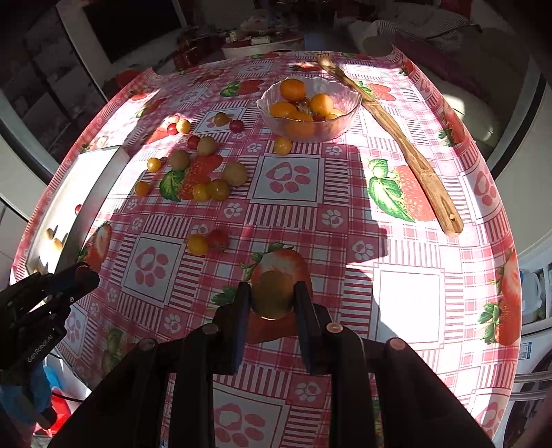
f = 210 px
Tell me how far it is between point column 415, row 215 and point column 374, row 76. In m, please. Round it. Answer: Approx. 0.36 meters.
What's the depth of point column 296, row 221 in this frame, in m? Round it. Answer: Approx. 0.19 meters.
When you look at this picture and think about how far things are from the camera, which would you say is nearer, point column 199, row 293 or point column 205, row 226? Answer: Point column 199, row 293.
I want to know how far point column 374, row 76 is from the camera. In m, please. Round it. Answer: Approx. 0.32 meters.
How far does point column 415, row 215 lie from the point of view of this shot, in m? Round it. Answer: Approx. 0.17 meters.
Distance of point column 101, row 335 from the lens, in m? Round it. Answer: Approx. 0.17 meters.
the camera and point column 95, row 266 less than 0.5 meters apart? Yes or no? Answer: Yes.
